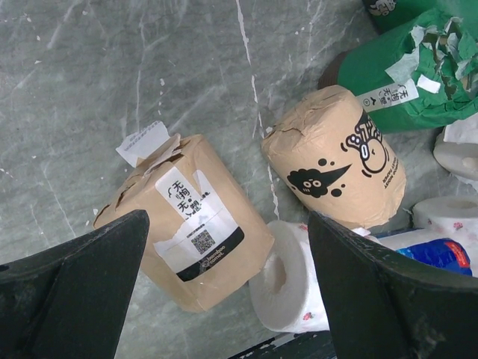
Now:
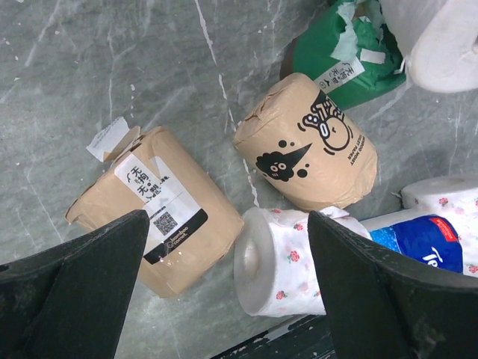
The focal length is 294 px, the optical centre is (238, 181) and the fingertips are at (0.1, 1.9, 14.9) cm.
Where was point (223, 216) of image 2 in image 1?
[258, 234]
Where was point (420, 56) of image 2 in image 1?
out of view
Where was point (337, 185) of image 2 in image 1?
[368, 207]
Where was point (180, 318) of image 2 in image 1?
[192, 323]
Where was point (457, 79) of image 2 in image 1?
out of view
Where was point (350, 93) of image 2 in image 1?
[392, 116]
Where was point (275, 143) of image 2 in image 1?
[315, 160]
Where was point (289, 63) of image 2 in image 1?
[333, 73]
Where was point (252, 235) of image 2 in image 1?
[276, 248]
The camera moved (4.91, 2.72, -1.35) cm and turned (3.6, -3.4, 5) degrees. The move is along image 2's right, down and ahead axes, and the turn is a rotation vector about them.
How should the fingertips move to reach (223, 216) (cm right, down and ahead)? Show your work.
Match in image 1: (258, 234)
Lens distortion: small
Corrected for the turn = (258, 234) rotated by (-3.6, 3.4, -5) degrees = (281, 251)
Parallax in x = 281 − 223 = 58 px
Pixels from centre = 281 − 238 = 43 px
Depth = (focal length × move right − pixels from centre × move ahead) ÷ parallax = (294 × 4.91 − 43 × (-1.35)) ÷ 58 = (1443.54 − (-58.05)) ÷ 58 = 1501.59 ÷ 58 = 25.9 cm
Right of the camera = (x − centre x) × depth ÷ focal length = (223 − 238) × 25.9 ÷ 294 = -1.3 cm
Down from the camera = (y − centre y) × depth ÷ focal length = (216 − 181) × 25.9 ÷ 294 = 3.1 cm
From the fingertips = (right, down, depth) − fingertips = (-1.3, 3.1, 25.9) − (0.1, 1.9, 14.9) = (-1.4, 1.2, 11.0) cm
Would closing now pinch that exact spot? no
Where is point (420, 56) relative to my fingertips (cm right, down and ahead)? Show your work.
Match in image 1: out of view, so can't triangulate
Depth ≈ 19.7 cm
Right of the camera ≈ 12.4 cm
Down from the camera ≈ -8.5 cm
From the fingertips = (right, down, depth) − fingertips = (12.4, -8.5, 19.7) − (0.1, 1.9, 14.9) = (12.3, -10.4, 4.8) cm
Would closing now pinch that exact spot? no
